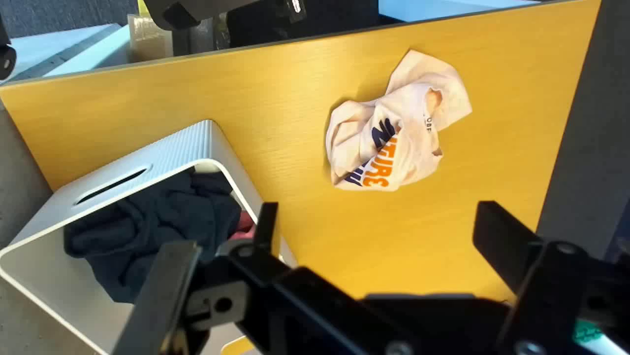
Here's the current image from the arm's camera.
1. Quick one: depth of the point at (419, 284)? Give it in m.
0.822 meters.
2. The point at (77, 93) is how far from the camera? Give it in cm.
49.4 centimeters.
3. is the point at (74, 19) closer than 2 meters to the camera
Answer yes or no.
Yes.
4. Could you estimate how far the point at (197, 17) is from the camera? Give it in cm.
42.9 centimeters.
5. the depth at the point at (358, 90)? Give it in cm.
56.9 centimeters.
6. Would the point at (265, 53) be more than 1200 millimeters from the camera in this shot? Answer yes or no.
No.
